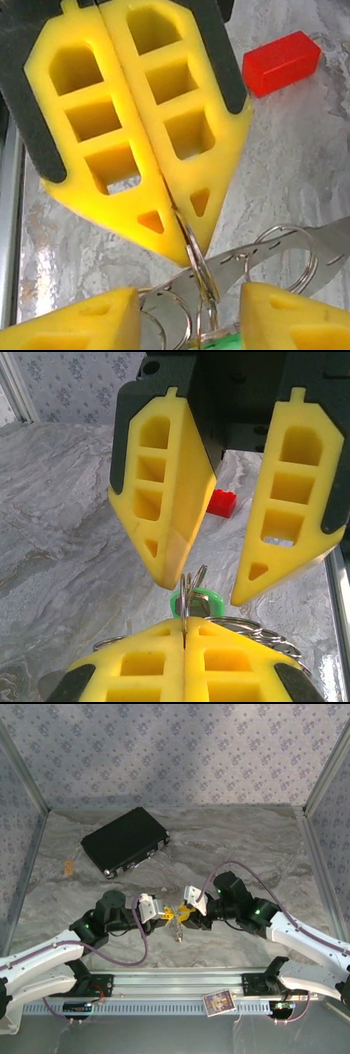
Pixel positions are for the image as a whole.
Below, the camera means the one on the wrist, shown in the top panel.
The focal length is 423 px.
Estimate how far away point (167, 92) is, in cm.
10.0
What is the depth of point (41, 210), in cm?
31.2
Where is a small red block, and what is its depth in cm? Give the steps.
Location: (281, 63)
Endpoints: (272, 42), (290, 83)
Apparent span = √((290 - 272)² + (83 - 42)²) = 45 px
Real span ≈ 3.9 cm
Depth = focal length · real span / apparent span = 423 · 3.9 / 45 = 36.7 cm
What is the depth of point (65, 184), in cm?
9.2
